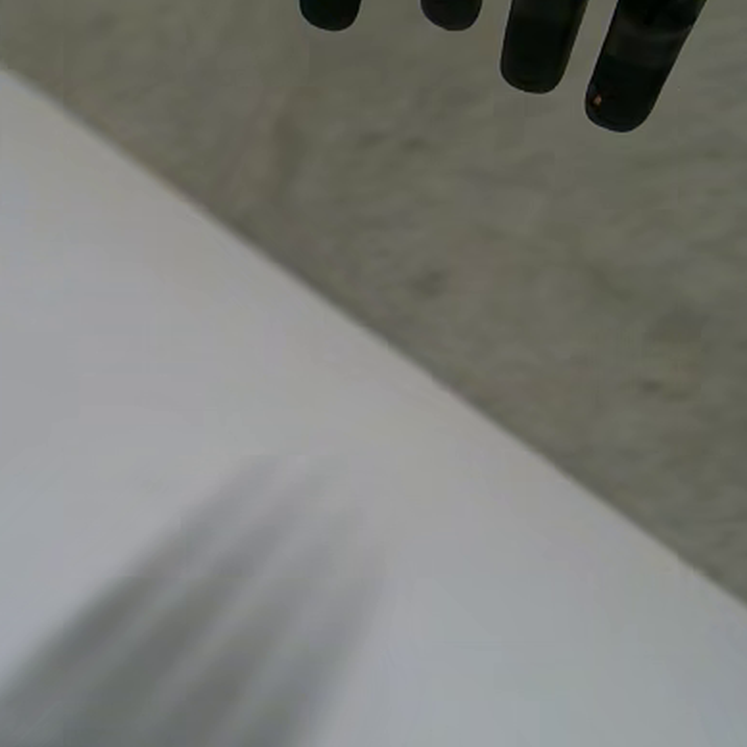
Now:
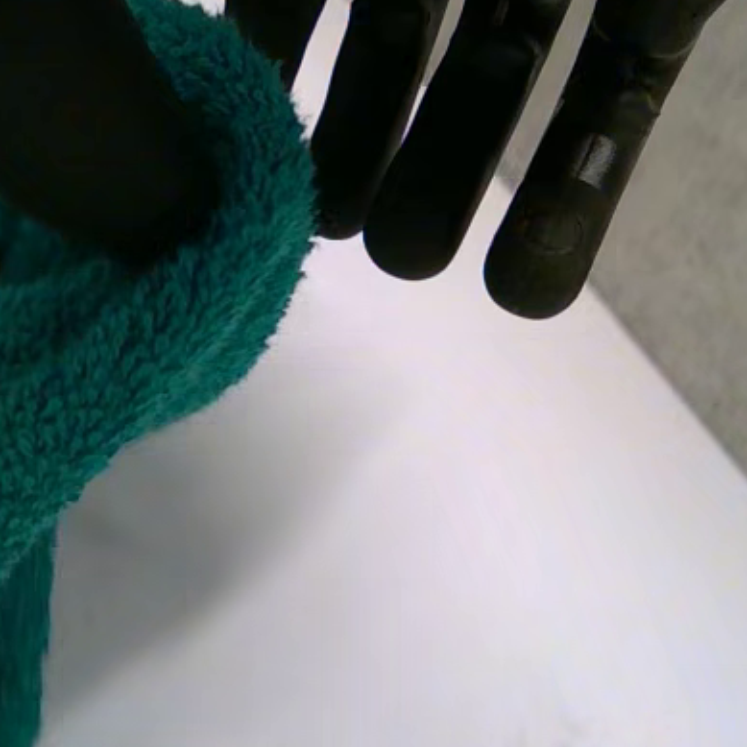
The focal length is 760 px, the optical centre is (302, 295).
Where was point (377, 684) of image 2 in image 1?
out of view
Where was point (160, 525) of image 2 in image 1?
[72, 728]
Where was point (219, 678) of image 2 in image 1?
out of view
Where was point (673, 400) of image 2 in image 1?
[535, 462]
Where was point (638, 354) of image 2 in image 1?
[495, 429]
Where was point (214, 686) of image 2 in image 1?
out of view
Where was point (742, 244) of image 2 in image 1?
[546, 312]
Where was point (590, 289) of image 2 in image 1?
[438, 382]
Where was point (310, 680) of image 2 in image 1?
out of view
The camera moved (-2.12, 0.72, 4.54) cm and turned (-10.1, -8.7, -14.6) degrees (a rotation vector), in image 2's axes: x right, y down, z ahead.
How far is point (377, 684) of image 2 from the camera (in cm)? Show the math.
Match in image 1: out of view, so can't triangulate
Depth ~ 25.6 cm
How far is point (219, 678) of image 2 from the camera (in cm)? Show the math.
Match in image 1: out of view, so can't triangulate
Depth ~ 22.4 cm
